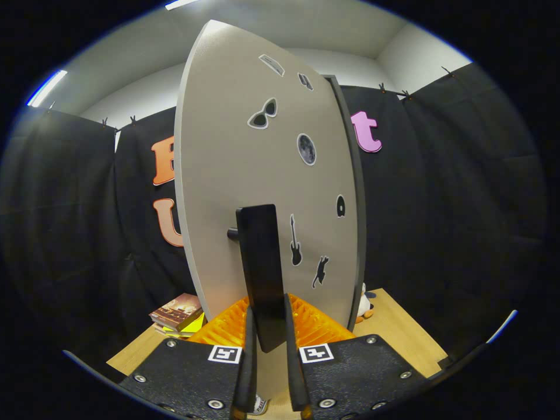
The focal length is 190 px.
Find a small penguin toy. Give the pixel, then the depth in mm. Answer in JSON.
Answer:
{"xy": [365, 304], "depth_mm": 605}

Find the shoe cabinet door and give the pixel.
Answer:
(249, 169)

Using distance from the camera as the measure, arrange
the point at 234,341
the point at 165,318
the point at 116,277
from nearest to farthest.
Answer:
the point at 234,341 → the point at 165,318 → the point at 116,277

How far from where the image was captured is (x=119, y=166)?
31.39 inches

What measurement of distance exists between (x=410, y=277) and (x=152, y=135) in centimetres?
162.6

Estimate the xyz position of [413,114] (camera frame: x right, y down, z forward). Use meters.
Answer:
(0.725, -0.600, 0.704)

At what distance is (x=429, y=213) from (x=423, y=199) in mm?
90

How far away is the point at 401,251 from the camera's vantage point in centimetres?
76.6

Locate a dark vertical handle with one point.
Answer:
(261, 262)

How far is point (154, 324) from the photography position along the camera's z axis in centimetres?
53.2

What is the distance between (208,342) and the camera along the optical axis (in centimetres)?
7.0

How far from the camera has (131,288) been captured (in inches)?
30.14

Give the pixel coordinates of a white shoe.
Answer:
(259, 404)

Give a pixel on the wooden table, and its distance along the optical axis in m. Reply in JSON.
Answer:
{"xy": [406, 332], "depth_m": 0.408}

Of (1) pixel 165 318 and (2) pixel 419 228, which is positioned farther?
(2) pixel 419 228

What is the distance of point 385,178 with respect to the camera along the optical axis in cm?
75.5

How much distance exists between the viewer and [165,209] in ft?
2.685

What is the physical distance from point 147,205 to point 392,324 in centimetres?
127.0

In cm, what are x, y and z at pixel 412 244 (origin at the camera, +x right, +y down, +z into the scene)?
(65.3, 18.2, 75.9)

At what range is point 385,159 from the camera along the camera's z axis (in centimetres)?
75.0

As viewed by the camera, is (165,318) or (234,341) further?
(165,318)

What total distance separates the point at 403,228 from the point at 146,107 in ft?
5.769
